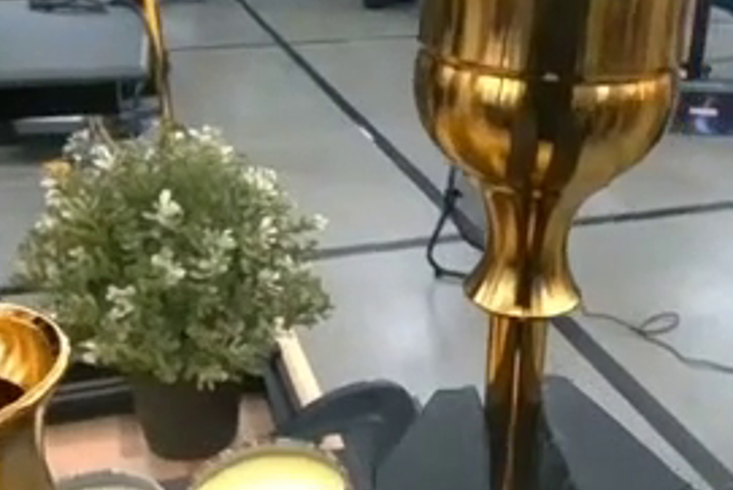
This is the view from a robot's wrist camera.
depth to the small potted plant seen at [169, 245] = 0.515 meters
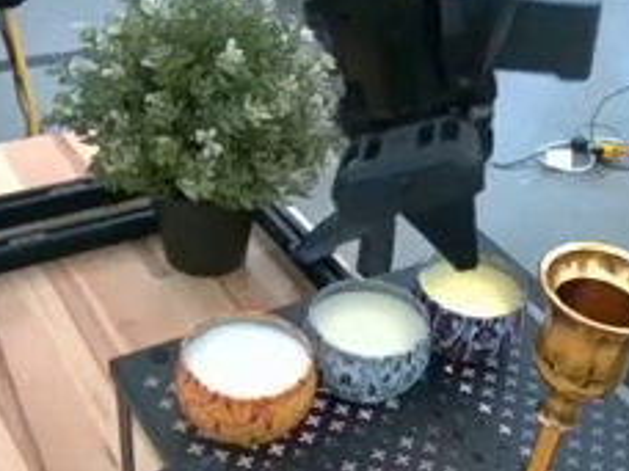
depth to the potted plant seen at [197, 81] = 0.575 meters
